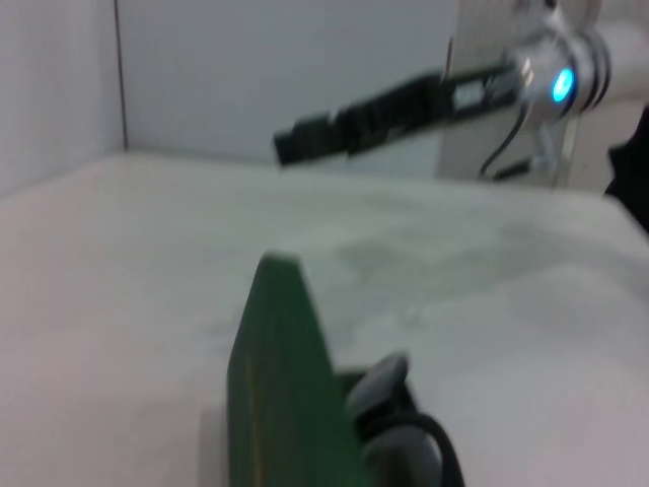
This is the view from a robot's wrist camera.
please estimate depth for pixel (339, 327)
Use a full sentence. Pixel (339, 327) lies at roughly 38.5 centimetres from the camera.
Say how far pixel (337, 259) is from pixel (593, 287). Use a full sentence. Pixel (337, 259) and pixel (593, 287) sit about 19.1 centimetres from each other.
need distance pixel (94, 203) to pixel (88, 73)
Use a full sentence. Between pixel (94, 203) and pixel (88, 73), the distance is 17.0 centimetres.
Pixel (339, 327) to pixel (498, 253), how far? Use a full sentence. The actual distance between pixel (339, 327) and pixel (498, 253) is close to 19.7 centimetres.
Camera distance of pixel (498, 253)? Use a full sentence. In this image, the depth of pixel (498, 253) is roughly 51.8 centimetres.
